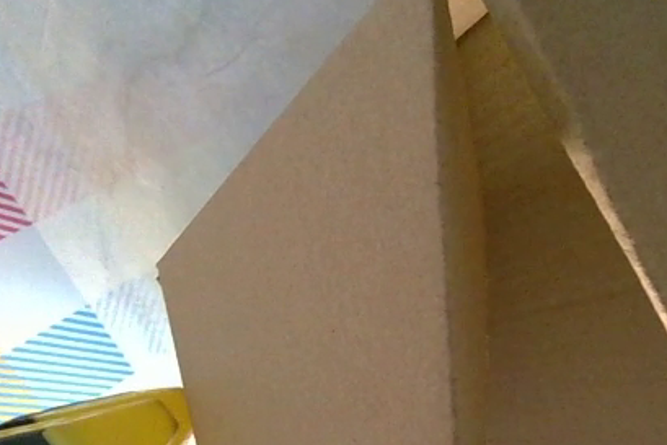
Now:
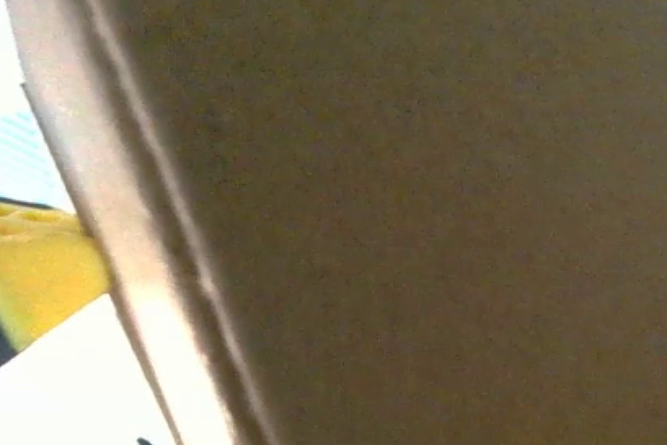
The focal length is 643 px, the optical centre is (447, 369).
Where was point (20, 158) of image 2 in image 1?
[87, 349]
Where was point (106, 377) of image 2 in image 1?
out of view
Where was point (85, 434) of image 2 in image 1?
out of view
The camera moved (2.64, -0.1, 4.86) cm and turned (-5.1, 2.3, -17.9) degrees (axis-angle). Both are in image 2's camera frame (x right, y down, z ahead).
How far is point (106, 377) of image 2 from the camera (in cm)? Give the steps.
Same point in image 1: out of view, so can't triangulate
Depth ~ 73.0 cm
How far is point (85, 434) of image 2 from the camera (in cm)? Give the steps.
Same point in image 1: out of view, so can't triangulate
Depth ~ 75.1 cm
